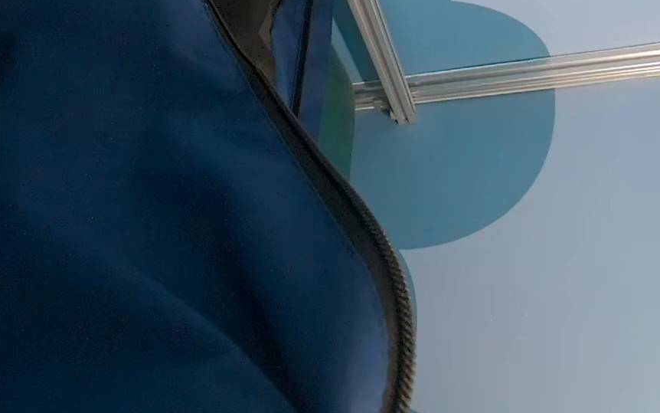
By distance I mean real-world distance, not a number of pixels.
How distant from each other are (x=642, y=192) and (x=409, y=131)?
338 mm

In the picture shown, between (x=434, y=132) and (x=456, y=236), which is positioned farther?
(x=434, y=132)

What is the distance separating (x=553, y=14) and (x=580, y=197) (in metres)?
0.237

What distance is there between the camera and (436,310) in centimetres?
75.3

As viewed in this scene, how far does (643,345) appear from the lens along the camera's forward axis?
2.154ft

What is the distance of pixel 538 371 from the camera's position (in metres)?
0.689

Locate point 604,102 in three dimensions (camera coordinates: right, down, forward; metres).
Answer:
(0.397, -0.141, 0.742)

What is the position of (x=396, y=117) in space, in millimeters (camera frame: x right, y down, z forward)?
(109, -135, 839)

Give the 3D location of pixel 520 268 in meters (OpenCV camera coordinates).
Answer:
(0.266, 0.081, 0.728)

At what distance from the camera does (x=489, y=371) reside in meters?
0.710

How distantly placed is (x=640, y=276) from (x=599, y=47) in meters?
0.301

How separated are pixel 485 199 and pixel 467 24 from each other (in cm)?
23.9

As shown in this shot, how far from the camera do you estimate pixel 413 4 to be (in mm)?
686

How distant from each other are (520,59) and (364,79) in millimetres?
243

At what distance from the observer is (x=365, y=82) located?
84.4 centimetres

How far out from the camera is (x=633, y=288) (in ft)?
2.215

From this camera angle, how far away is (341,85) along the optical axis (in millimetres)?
791

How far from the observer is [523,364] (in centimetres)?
69.7

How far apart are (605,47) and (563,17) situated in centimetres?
9.5
